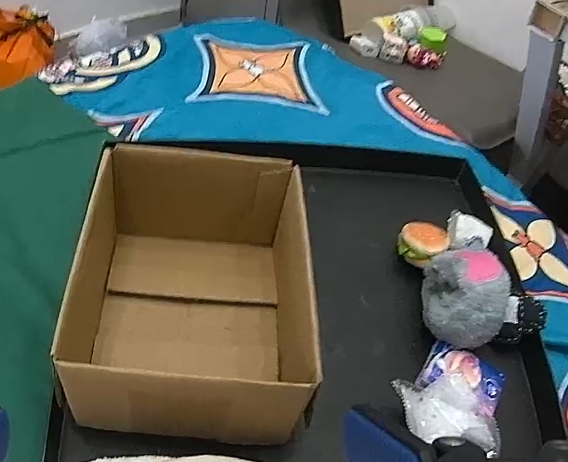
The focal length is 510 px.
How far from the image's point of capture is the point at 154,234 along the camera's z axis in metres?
0.400

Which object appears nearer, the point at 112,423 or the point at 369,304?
the point at 112,423

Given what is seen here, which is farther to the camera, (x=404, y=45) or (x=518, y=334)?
(x=404, y=45)

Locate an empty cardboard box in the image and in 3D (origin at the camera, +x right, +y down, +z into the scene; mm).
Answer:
(191, 297), at (-68, 48, 369)

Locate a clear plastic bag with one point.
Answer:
(452,407)

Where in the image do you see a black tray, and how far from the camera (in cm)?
[376,214], 48.3 cm

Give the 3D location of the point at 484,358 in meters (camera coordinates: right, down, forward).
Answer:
(0.171, 0.099, 0.395)

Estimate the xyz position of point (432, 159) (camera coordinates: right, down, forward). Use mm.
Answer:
(157, -76, 521)

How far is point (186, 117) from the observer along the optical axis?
0.562 m

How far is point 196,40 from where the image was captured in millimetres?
694

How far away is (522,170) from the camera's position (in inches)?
31.19

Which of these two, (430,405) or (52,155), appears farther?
(52,155)

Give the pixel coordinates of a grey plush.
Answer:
(466,297)

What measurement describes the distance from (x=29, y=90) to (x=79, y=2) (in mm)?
1027

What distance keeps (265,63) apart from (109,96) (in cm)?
21.4

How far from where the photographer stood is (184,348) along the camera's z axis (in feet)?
1.124

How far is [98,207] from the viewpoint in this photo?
0.320 meters

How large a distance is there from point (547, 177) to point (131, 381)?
939 mm

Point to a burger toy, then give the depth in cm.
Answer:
(422, 242), 42.5 cm

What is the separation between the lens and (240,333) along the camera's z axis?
1.176ft

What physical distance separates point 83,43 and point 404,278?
3.924 ft

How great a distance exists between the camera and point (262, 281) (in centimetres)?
39.2
